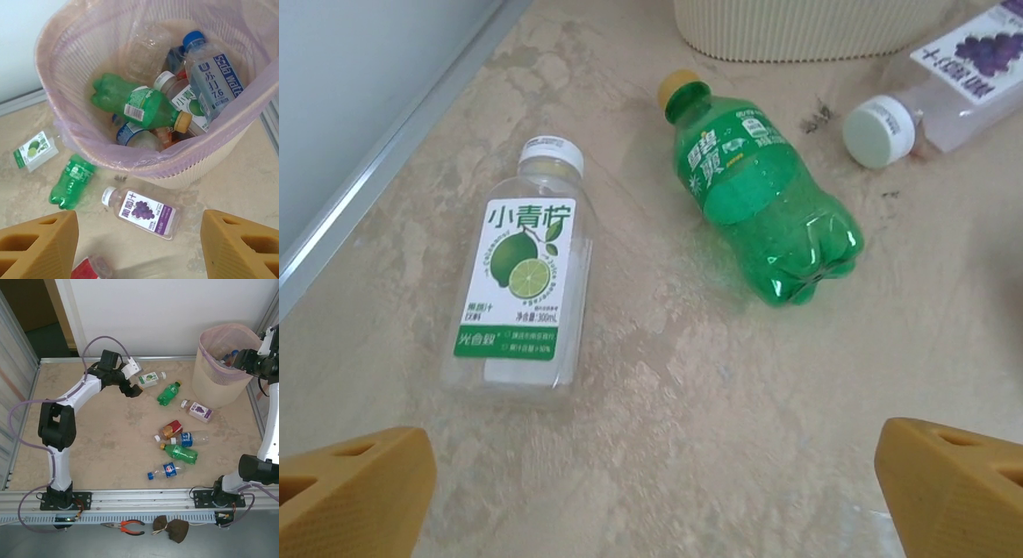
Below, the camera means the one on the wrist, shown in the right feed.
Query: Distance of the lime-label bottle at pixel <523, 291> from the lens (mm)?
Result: approx. 234 mm
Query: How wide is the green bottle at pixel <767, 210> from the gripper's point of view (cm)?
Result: approx. 6 cm
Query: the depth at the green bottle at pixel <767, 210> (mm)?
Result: approx. 225 mm
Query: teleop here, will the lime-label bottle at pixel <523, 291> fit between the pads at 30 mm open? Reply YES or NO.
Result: NO
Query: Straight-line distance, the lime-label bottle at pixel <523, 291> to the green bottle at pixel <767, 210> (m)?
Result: approx. 0.13 m
